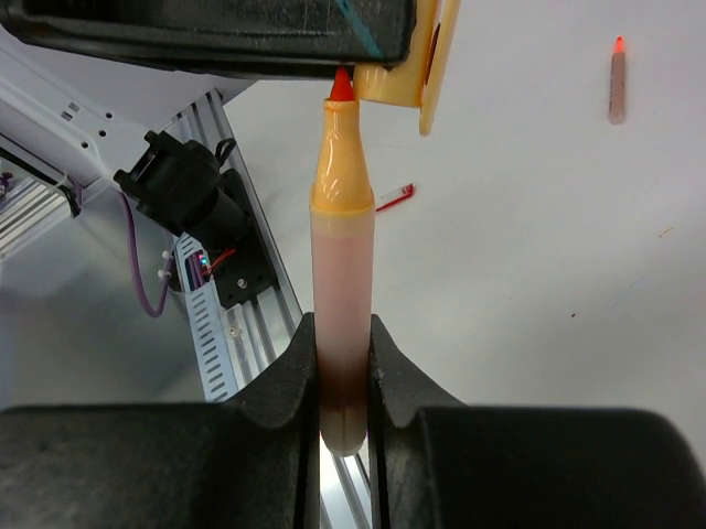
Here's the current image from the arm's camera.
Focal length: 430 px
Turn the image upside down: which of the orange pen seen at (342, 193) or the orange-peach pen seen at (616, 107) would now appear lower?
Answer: the orange-peach pen
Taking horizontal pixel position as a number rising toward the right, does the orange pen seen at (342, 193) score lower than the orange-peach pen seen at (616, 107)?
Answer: yes
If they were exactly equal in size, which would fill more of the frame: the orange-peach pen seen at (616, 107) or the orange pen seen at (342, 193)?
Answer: the orange pen
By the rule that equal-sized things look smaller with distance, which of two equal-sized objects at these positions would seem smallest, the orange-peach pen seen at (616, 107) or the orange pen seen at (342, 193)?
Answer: the orange-peach pen
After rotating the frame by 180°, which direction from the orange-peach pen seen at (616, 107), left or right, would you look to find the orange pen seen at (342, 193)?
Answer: right
